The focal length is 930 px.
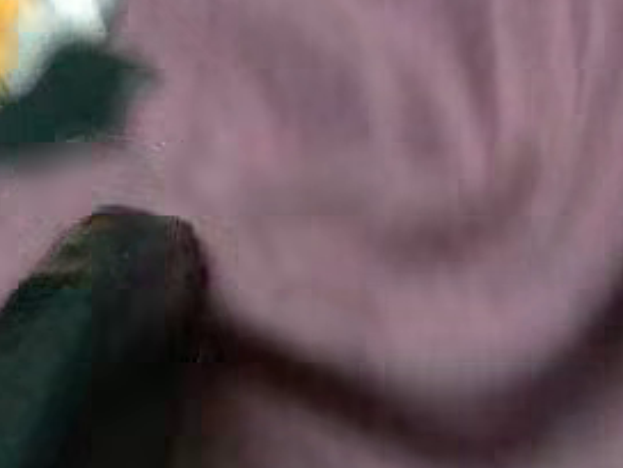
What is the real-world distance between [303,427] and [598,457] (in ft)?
0.099

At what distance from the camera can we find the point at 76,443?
0.067 m

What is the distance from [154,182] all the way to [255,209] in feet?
0.049

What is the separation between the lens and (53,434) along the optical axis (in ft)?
0.212

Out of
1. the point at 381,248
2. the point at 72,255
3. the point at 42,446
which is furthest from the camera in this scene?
the point at 381,248

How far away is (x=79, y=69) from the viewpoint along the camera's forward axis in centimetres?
14.4

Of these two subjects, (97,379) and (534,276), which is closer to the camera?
(97,379)

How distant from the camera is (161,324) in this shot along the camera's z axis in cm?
8.7

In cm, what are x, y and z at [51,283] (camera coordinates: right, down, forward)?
(-2.1, 0.4, 7.8)

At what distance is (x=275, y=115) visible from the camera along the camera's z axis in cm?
12.4

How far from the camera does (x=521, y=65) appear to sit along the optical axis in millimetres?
113

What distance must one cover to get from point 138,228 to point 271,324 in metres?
0.019

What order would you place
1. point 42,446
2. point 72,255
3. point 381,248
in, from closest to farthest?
point 42,446 → point 72,255 → point 381,248

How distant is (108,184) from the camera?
12.0 cm

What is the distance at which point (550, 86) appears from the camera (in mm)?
110

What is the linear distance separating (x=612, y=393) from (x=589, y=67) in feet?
0.128

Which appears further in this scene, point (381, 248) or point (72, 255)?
point (381, 248)

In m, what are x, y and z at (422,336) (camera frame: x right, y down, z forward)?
(0.012, 0.011, 0.097)

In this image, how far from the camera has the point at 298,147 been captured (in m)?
0.118

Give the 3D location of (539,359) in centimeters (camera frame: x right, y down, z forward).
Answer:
(2.3, 1.3, 9.4)

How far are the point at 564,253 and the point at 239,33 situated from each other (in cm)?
6.4

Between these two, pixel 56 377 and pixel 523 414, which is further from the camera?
pixel 523 414
